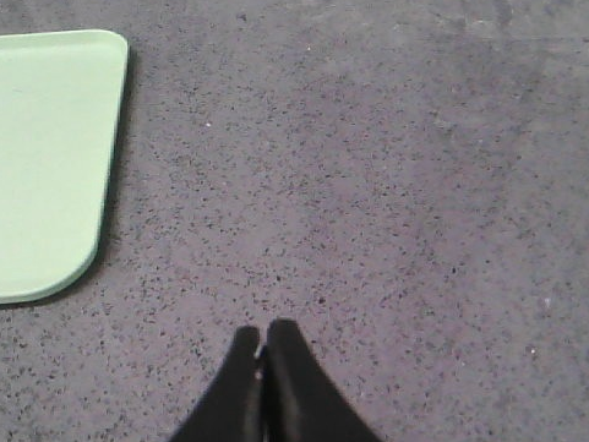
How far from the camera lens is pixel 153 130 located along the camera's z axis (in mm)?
416

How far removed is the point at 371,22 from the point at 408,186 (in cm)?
20.0

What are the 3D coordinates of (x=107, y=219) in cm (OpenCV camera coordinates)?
(-11.3, -0.1, 35.8)

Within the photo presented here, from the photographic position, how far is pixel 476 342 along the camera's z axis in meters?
0.300

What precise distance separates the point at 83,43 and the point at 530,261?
377mm

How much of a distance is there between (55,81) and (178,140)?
0.124 m

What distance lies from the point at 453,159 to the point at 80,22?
13.66 inches

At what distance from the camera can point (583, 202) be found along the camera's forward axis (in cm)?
36.4

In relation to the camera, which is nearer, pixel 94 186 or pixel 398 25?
pixel 94 186

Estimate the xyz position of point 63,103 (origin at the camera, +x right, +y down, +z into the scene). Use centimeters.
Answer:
(-17.0, -8.6, 43.5)

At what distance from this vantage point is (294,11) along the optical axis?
52.8cm

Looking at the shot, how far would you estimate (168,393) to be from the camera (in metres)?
0.282

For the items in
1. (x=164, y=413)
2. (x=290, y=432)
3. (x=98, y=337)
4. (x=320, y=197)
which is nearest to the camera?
(x=290, y=432)

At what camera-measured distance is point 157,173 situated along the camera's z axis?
386 millimetres

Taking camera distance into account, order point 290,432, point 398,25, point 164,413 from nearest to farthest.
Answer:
point 290,432, point 164,413, point 398,25

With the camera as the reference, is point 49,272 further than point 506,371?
Yes

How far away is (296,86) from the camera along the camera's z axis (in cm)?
45.0

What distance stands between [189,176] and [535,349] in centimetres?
22.0

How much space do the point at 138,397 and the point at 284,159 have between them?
179mm

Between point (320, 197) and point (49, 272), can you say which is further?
point (320, 197)

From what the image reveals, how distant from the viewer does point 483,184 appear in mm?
375

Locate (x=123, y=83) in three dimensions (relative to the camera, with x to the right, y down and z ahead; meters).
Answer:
(-0.127, -0.101, 0.439)

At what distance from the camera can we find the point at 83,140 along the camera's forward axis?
0.406m
